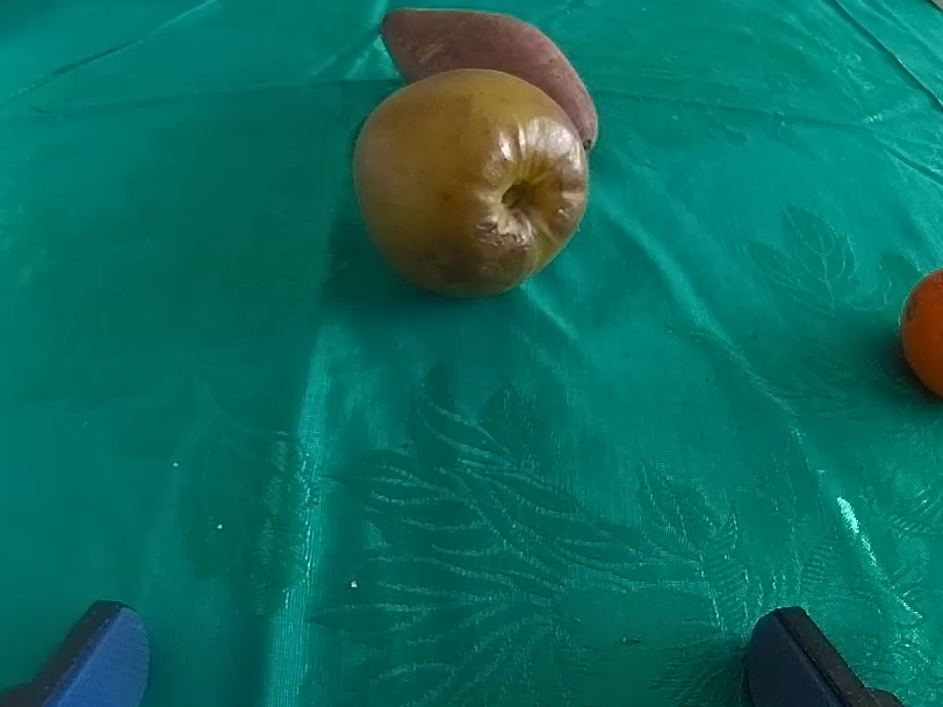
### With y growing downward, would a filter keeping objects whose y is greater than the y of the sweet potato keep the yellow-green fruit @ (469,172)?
yes

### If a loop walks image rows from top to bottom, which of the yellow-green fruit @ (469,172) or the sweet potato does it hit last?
the yellow-green fruit

